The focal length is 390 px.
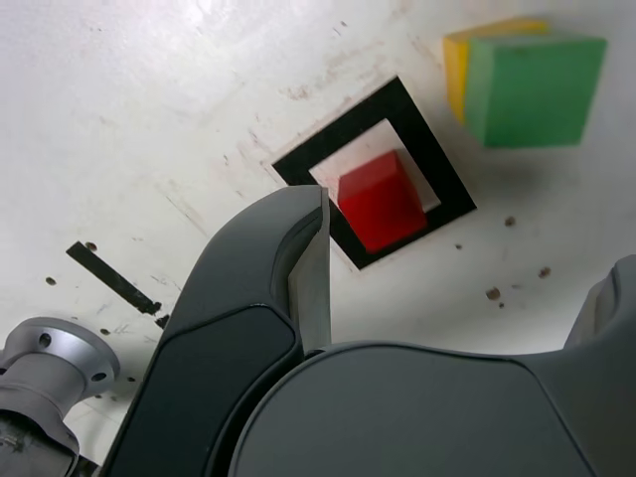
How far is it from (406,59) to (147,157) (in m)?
0.179

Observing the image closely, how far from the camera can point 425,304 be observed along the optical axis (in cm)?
31.1

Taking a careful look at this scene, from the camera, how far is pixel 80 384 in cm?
36.7

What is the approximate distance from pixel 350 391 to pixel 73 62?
26.8 centimetres

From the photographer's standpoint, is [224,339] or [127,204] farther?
[127,204]

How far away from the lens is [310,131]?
24.3cm

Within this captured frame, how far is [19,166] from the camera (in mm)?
279

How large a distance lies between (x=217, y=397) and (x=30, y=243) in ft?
1.110

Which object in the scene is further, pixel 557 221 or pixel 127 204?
pixel 127 204

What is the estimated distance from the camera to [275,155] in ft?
0.833

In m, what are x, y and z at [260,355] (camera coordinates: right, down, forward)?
(-0.009, 0.020, 0.067)

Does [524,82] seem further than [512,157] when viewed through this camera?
No

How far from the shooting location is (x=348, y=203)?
0.218 m

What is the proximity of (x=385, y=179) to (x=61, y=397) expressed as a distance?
34.7 centimetres

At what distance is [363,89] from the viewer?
0.741 feet

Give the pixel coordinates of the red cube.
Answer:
(383,200)

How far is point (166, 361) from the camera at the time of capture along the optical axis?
0.068 meters

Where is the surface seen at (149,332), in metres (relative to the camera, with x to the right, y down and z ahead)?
(-0.155, 0.088, 0.363)
